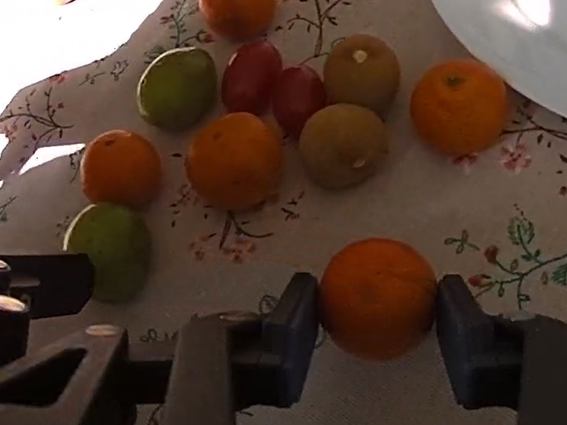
| estimated width of the orange fruit located at 233,160 | 1.3 inches |
| the green fruit located at 108,236 z distance from camera | 7.2 inches |
| the orange fruit located at 233,160 depth (from camera) | 7.6 inches |
